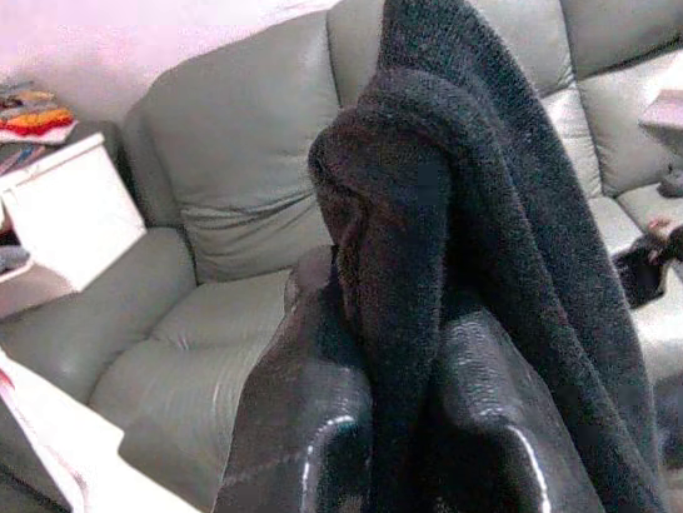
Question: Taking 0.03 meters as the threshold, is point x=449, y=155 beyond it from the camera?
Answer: Yes

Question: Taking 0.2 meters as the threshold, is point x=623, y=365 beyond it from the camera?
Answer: No

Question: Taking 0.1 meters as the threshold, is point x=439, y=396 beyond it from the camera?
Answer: No

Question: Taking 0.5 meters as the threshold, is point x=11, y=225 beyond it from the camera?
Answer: Yes

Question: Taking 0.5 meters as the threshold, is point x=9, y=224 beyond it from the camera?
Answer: Yes

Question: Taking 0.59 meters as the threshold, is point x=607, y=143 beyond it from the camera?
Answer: Yes

